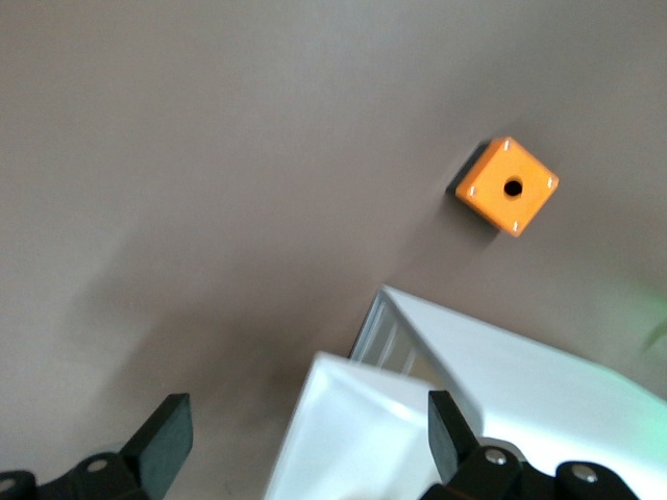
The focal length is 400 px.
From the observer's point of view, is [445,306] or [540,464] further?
[445,306]

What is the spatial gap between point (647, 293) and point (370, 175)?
414mm

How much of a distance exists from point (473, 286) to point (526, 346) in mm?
93

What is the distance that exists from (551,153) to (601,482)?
1.552 feet

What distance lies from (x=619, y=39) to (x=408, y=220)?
318 mm

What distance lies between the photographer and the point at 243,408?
0.519 m

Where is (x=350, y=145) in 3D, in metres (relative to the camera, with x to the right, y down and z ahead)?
(0.017, -0.122, 0.461)

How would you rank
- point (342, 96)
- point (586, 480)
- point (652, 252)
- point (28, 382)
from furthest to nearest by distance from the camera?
point (652, 252)
point (28, 382)
point (342, 96)
point (586, 480)

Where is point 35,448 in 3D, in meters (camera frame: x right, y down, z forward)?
(-0.373, 0.245, 0.498)

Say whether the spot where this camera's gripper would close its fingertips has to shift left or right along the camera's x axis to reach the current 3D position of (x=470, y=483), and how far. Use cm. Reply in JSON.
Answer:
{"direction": "right", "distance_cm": 4.2}

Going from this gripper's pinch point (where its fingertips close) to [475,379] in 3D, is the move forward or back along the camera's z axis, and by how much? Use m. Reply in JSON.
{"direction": "forward", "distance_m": 0.112}

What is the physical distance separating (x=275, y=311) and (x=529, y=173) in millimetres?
328

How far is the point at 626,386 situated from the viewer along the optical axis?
483 millimetres

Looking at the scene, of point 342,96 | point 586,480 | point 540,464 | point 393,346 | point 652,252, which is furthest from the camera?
point 652,252

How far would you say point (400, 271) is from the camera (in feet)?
1.638

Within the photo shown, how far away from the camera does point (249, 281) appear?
1.594 feet

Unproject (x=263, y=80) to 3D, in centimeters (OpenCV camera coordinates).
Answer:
(-7.9, -18.6, 43.8)

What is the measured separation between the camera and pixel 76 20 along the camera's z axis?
408mm

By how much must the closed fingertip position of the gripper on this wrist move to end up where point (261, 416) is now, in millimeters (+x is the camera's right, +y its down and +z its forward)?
(-87, 155, 360)

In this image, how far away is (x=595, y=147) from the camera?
1.598 feet

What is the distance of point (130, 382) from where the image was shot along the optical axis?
1.623 ft

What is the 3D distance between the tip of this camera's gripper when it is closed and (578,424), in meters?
0.209

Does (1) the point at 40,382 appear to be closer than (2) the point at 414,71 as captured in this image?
No

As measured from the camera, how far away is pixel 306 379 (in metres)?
0.518

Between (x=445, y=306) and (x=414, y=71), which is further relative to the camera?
(x=445, y=306)

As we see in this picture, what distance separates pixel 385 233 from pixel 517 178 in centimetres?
15.7

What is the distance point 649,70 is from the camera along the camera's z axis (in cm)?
47.2
